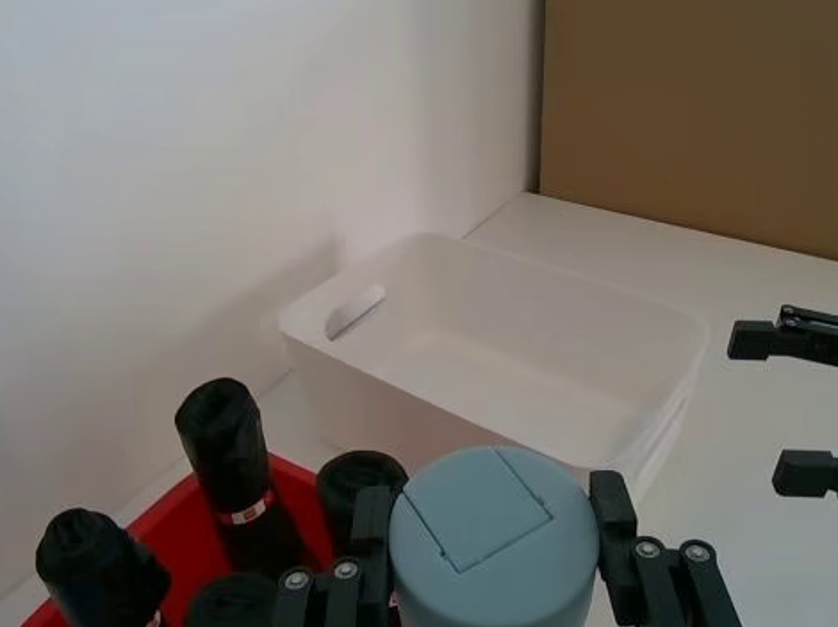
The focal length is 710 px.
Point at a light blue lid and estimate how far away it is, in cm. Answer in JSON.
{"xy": [492, 537], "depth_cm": 16.6}
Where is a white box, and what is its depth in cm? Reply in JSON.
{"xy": [443, 348], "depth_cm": 69.2}
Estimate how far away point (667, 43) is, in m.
0.809
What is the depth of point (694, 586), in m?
0.149
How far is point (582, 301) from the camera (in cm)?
59.8
